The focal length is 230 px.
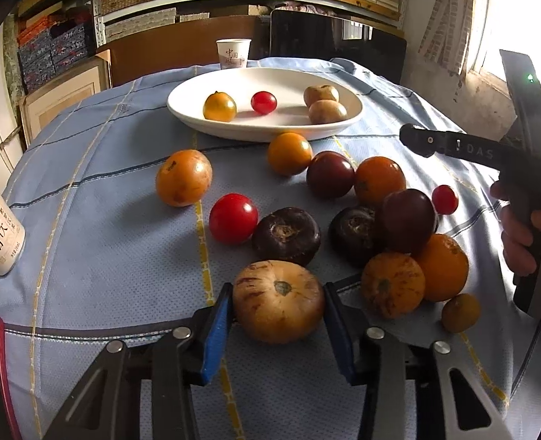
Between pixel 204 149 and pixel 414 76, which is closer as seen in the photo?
pixel 204 149

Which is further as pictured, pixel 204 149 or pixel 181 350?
pixel 204 149

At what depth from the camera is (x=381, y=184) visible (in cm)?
15.8

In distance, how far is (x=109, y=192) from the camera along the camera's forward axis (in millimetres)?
185

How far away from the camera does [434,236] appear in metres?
0.127

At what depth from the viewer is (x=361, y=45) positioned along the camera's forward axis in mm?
1053

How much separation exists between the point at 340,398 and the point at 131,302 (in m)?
0.137

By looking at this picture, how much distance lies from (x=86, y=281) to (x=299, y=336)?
154mm

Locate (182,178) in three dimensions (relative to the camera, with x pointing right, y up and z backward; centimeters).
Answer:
(-6.1, 2.9, -15.1)

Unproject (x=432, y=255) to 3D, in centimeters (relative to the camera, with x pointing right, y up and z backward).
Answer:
(10.1, -2.1, -11.8)

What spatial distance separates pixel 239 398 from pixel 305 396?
1.35 inches

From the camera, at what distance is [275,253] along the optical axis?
133 millimetres

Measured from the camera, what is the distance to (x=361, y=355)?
0.063 m

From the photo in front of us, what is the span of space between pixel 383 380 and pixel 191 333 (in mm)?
65

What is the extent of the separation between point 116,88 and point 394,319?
2.269ft

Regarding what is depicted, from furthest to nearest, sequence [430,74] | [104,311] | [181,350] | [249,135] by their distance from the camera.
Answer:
[430,74]
[249,135]
[104,311]
[181,350]

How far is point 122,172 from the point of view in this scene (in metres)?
0.205

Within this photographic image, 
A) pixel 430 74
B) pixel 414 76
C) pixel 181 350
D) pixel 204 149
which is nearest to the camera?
pixel 181 350

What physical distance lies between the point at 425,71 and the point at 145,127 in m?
1.728

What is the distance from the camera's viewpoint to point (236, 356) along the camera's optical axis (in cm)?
10.8

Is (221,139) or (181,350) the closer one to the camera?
(181,350)

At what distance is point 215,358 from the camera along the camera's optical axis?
0.072 metres

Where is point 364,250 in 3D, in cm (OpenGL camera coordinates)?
(6.0, -1.9, -13.9)
